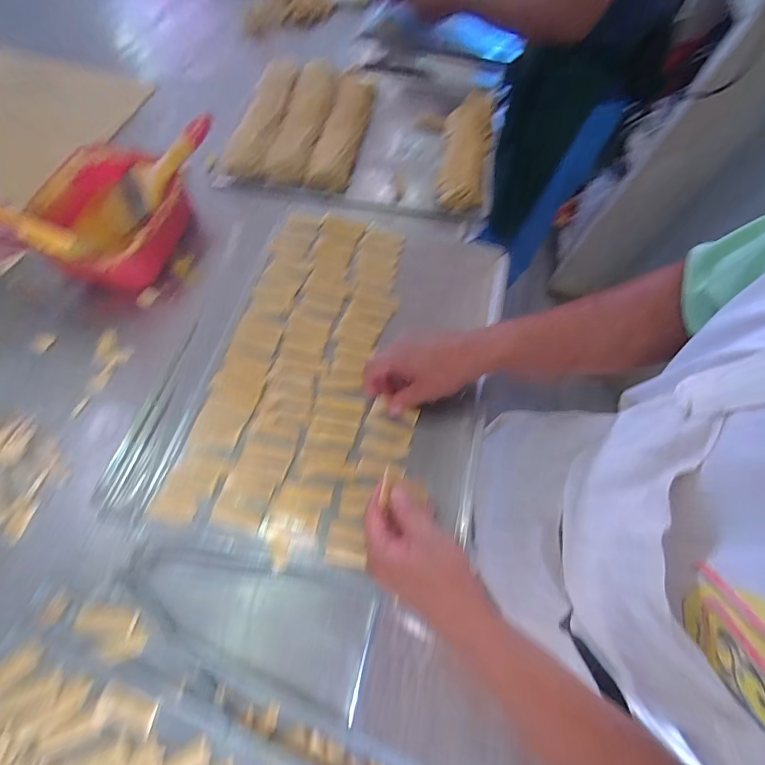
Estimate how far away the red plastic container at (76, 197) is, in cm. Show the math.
Edge pixels: (36, 193), (169, 264)
Real span ≈ 20.8 cm
Apparent span = √((169 − 36)² + (264 − 193)²) = 151 px
Focal length ≈ 380 px
Depth = focal length × real span ÷ apparent span = 380 × 20.8 ÷ 151 = 52.3 cm
